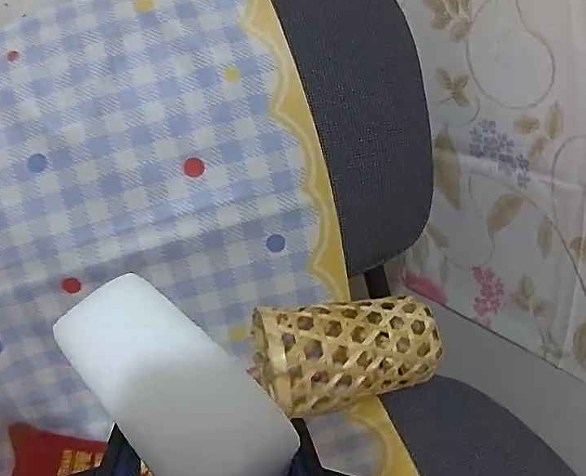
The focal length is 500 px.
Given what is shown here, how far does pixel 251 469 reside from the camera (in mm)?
102

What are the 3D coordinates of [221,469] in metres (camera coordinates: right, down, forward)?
(-0.015, 0.050, 0.100)

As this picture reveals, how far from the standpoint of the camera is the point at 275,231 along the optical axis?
0.38 meters

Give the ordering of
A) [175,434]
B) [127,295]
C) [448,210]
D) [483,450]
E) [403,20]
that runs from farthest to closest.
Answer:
[448,210] → [403,20] → [483,450] → [127,295] → [175,434]

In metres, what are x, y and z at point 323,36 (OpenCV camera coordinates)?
(0.028, -0.158, 0.373)

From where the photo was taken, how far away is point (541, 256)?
43.7 centimetres

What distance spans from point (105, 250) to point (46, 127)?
10.6 centimetres

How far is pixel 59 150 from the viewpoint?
34.1 cm

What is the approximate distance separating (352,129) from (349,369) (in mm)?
179

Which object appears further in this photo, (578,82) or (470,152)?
(470,152)

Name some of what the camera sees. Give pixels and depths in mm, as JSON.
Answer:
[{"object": "woven basket", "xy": [345, 354], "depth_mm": 342}, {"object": "white foam block", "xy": [178, 398], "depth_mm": 104}]

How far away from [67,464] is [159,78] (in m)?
0.30

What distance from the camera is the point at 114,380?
10.6 centimetres

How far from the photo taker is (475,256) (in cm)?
51.4

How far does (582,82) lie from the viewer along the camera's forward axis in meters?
0.34

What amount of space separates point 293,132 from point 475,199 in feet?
0.73

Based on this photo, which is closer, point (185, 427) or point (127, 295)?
point (185, 427)

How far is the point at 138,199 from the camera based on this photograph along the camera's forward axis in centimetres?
35.7
